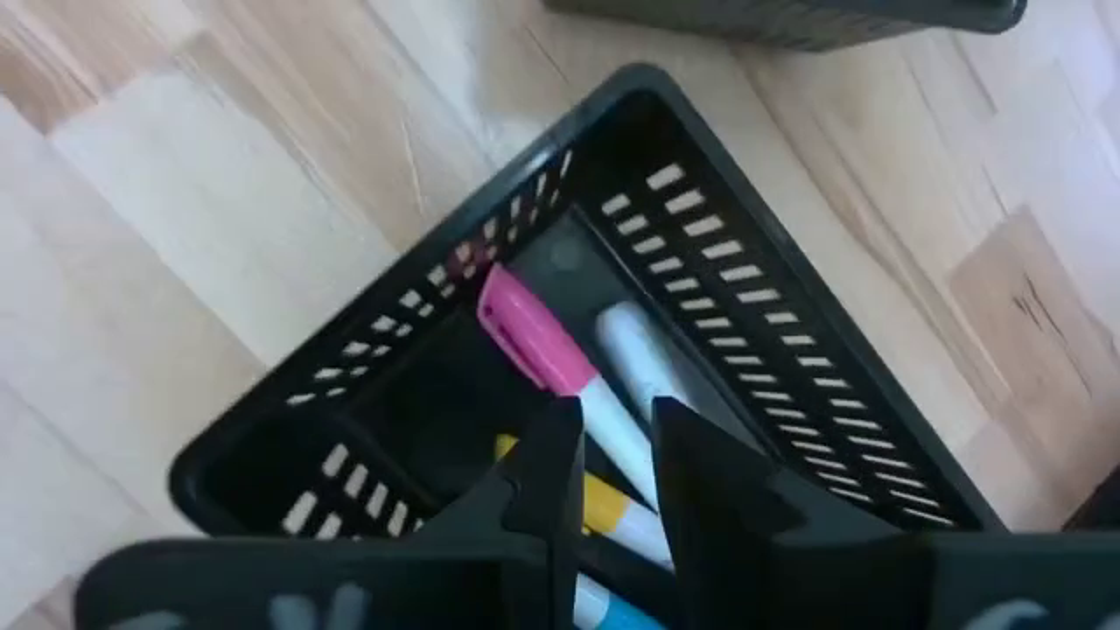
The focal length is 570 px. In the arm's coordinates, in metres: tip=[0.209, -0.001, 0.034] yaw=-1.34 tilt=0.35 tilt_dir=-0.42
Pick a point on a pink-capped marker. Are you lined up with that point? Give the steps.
Pink-capped marker: pixel (560, 378)
Going straight down, the gripper lands at: (573, 379)
Error right in the picture ≈ -0.004 m
Error up in the picture ≈ 0.001 m
Picture right, in the arm's axes = (cos(yaw), sin(yaw)) = (cos(-1.34), sin(-1.34)) = (0.229, -0.973)
Picture up, in the arm's axes = (-sin(yaw), cos(yaw)) = (0.973, 0.229)
Move = error right * picture right + error up * picture up = -0.004 * (0.229, -0.973) + 0.001 * (0.973, 0.229) = (0.000, 0.004) m
Goal = tip + move = (0.209, -0.001) + (0.000, 0.004) = (0.209, 0.003) m
Length of the move = sqrt(0.000^2 + 0.004^2) = 0.004 m
Lined up (within 0.02 m)? 0.004 < 0.02, so yes
